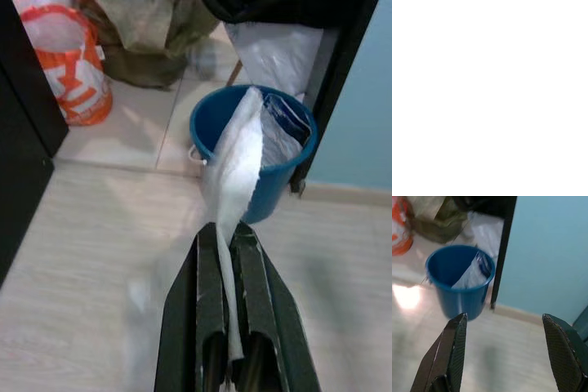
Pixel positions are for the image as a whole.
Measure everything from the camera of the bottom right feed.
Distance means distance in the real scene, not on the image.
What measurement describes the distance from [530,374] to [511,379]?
8.9 centimetres

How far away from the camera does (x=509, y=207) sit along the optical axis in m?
0.593

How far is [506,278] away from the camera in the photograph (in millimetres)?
814

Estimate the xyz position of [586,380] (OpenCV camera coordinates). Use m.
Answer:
(0.034, 0.031, 0.065)

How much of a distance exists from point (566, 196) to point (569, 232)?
11.2cm

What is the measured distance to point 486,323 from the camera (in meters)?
0.953

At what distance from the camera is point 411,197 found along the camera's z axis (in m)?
1.068

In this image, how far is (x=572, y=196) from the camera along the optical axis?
0.516 meters

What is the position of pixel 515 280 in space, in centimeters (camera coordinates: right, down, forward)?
(11.0, -5.8, 80.6)

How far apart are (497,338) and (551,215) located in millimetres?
585

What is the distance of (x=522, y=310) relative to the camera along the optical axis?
935 mm

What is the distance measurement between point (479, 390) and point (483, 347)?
183 mm

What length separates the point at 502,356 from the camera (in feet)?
2.782

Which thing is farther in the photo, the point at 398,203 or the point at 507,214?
the point at 398,203

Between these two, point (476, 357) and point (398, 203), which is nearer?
point (476, 357)

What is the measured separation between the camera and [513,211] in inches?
23.50

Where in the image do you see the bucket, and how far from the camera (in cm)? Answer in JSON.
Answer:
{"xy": [460, 279], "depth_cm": 97.2}

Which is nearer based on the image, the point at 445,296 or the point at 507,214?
the point at 507,214
